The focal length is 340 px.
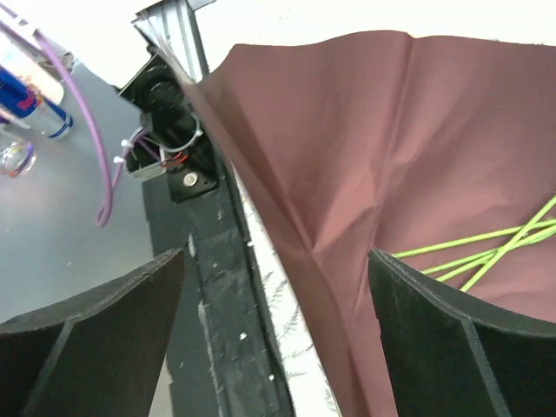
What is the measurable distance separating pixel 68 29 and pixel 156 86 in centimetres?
9.3

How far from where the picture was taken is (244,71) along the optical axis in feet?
1.65

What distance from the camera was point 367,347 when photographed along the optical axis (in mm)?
333

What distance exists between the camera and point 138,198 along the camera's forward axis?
0.48m

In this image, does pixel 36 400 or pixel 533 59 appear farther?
pixel 533 59

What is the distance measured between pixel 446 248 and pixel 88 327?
1.128 feet

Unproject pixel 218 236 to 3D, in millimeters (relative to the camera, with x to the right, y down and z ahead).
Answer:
(-74, 30, 422)

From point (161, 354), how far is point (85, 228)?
437 millimetres

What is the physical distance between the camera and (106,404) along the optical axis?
0.274ft

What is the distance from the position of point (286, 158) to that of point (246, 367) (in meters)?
0.25

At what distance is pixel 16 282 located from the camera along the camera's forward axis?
488mm

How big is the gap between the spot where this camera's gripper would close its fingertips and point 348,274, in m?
0.23

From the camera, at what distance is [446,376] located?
0.08 m

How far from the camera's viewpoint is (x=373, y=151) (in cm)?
40.4

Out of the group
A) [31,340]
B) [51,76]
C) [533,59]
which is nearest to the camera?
[31,340]

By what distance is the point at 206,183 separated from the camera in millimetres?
452

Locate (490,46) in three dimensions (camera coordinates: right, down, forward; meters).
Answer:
(0.258, -0.202, 0.411)

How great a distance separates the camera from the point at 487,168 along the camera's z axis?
1.185 ft

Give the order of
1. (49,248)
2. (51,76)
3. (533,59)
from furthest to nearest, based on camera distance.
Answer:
(51,76) > (49,248) > (533,59)

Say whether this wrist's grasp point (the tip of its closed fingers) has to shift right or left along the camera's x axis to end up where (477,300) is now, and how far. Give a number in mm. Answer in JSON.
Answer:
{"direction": "right", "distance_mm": 54}

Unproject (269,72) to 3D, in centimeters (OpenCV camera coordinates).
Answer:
(-1.2, -20.2, 49.2)

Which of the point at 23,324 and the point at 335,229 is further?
the point at 335,229

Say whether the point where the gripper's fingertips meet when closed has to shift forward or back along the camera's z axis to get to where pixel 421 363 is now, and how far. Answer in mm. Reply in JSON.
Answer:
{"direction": "back", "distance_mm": 56}

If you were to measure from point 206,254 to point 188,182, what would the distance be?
106mm

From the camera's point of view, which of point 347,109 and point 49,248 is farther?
point 49,248

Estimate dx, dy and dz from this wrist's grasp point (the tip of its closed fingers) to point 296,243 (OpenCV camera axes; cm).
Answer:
(2.2, 1.6, 23.9)

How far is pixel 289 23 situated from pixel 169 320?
0.51m
